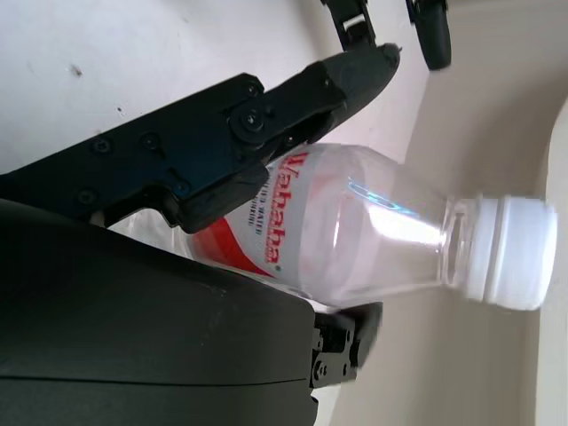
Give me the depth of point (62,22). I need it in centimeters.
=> 13.4 cm
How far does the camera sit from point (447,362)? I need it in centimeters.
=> 53.0 cm
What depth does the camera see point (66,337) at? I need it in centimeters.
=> 4.8 cm
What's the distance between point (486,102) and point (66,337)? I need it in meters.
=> 0.766 m
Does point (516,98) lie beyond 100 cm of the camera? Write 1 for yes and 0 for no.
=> 0
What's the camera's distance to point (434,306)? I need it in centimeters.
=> 55.7 cm
